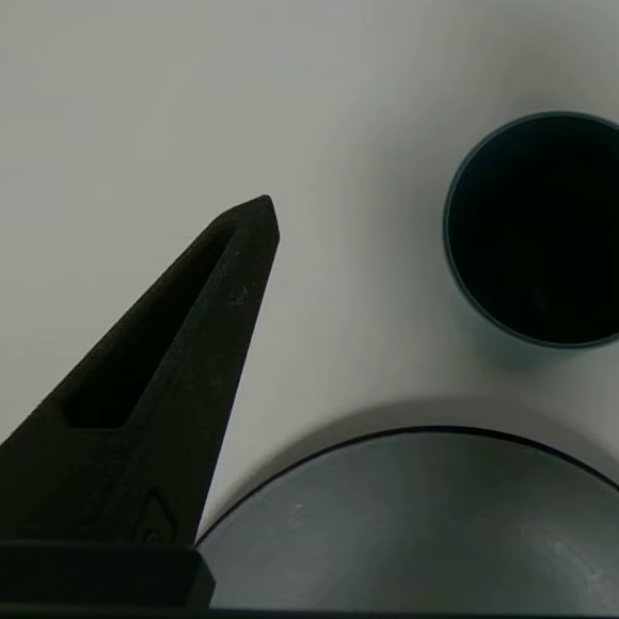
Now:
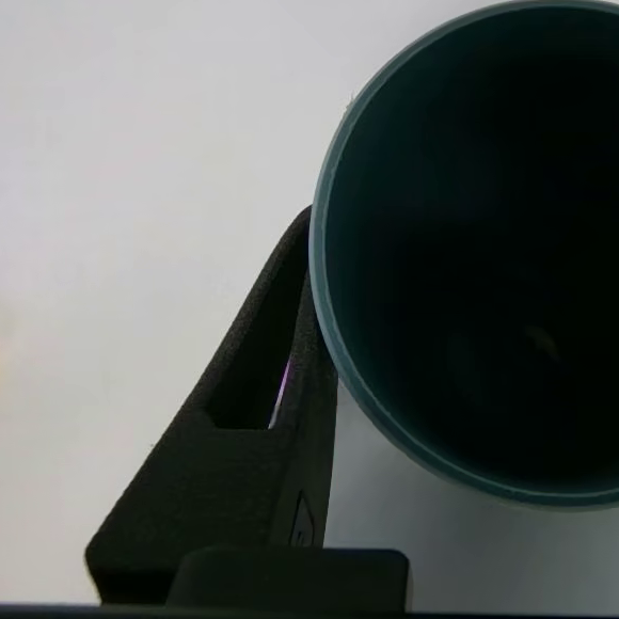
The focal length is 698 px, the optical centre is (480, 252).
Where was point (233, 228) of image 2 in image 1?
hidden
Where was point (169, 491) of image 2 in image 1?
on the gripper
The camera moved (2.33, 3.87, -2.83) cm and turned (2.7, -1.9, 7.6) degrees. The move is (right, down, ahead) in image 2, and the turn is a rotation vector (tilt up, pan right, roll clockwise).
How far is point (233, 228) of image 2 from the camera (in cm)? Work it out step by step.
In image 1: hidden, so can't triangulate
Depth by eye ≈ 32.6 cm
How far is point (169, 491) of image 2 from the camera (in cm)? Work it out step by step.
In image 1: it moves with the camera, so can't triangulate
Depth by eye ≈ 7.8 cm
